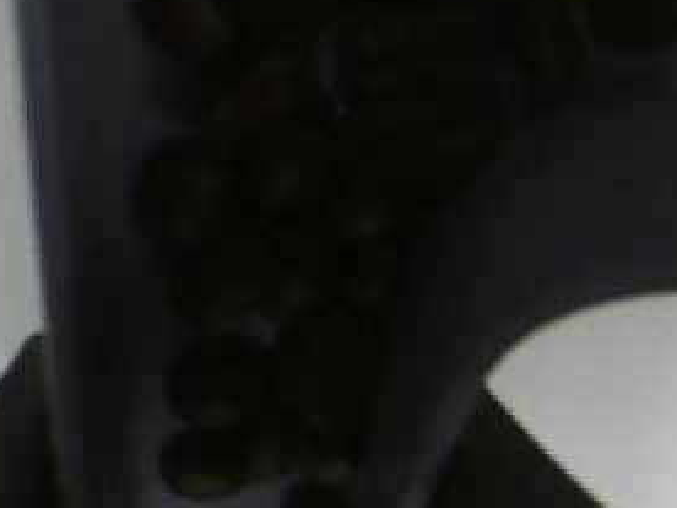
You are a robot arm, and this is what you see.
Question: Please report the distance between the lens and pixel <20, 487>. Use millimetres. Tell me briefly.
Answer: Maybe 90 millimeters.

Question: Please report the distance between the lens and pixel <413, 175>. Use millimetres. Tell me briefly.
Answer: Maybe 120 millimeters.

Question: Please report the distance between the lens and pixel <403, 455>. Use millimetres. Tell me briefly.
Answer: Maybe 111 millimeters.

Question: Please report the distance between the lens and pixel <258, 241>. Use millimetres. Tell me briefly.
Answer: Maybe 122 millimeters.

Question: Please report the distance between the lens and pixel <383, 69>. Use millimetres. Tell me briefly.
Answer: Maybe 116 millimeters.

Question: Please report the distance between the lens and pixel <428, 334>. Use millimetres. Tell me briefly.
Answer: Maybe 122 millimeters.

